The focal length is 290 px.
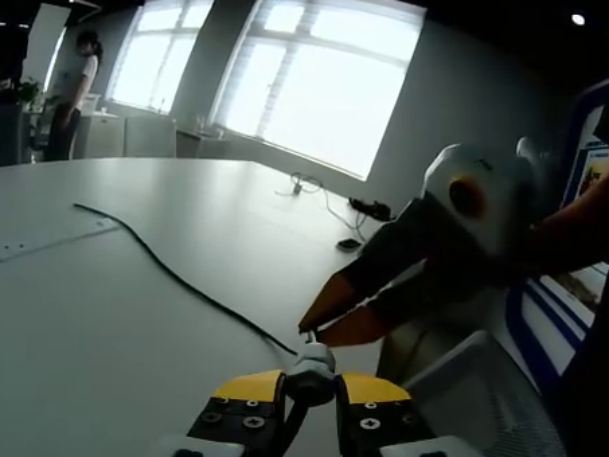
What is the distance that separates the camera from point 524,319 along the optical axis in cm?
146.1

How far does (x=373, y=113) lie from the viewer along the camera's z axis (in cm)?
228.7

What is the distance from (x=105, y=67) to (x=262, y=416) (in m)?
5.755

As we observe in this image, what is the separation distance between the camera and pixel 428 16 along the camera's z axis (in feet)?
6.141

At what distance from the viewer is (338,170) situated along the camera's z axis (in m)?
2.412

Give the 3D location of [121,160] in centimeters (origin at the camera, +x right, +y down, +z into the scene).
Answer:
(-77.3, -29.9, 100.5)

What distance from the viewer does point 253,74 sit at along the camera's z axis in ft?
8.762

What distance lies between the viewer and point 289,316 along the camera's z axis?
46.1 centimetres

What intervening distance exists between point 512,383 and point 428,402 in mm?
121

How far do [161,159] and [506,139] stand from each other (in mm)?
2423

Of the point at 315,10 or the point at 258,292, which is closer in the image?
the point at 258,292

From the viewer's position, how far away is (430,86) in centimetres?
199.1

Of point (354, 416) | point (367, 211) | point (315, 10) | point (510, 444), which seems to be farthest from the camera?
point (315, 10)

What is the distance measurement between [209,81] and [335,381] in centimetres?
344.2

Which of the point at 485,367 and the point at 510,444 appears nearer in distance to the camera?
the point at 510,444

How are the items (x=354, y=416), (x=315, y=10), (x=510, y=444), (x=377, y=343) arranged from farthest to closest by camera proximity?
1. (x=315, y=10)
2. (x=377, y=343)
3. (x=510, y=444)
4. (x=354, y=416)

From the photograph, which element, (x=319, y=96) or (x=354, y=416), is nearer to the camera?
(x=354, y=416)

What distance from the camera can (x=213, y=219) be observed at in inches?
29.52

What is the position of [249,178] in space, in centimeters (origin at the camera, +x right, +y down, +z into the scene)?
(-29.0, -26.7, 146.8)

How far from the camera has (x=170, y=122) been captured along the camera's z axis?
1824 millimetres

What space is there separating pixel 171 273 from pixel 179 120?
3224mm

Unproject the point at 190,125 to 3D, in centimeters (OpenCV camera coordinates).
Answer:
(-133.5, -121.8, 300.0)

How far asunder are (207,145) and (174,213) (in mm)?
2076
